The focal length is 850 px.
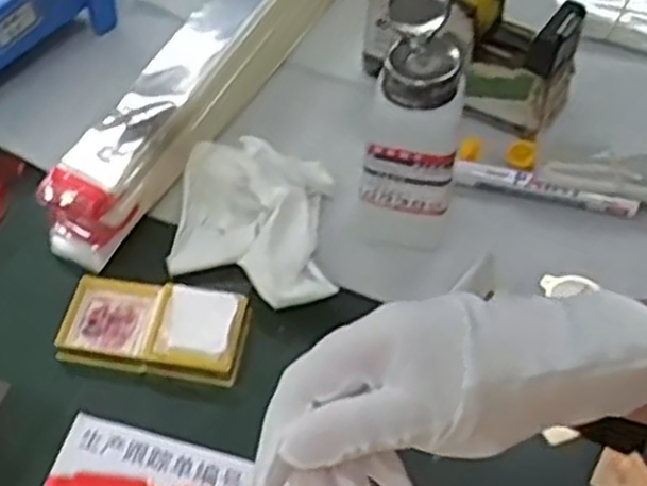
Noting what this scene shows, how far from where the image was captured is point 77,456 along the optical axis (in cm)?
44.4

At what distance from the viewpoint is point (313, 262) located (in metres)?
0.516

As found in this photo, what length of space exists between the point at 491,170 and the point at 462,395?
281mm

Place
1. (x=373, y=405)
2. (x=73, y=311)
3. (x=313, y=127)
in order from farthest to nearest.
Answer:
(x=313, y=127) → (x=73, y=311) → (x=373, y=405)

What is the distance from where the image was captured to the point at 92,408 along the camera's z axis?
462 millimetres

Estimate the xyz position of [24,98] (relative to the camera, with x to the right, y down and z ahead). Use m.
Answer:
(-0.247, -0.120, 0.673)

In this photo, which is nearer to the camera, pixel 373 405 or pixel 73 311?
pixel 373 405

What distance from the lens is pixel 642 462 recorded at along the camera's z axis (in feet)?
1.473

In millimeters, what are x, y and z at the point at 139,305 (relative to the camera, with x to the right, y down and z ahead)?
(-113, 39, 506)

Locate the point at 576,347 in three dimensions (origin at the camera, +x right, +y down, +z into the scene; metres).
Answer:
(0.087, 0.037, 0.321)

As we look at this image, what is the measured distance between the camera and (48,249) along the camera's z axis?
0.532 metres

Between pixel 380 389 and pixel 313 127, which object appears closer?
pixel 380 389

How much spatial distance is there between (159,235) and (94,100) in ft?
0.624

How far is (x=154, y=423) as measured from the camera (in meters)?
0.460

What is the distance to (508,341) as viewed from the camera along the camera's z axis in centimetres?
32.1

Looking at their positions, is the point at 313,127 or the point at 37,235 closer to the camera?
the point at 37,235

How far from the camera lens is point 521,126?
1.954ft

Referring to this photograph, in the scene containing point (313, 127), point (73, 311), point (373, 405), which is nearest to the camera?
point (373, 405)

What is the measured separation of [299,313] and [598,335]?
8.30 inches

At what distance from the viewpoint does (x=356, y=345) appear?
1.074 feet

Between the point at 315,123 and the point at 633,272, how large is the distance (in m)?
0.228

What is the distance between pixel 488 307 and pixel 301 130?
325 millimetres

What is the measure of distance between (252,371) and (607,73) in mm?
344
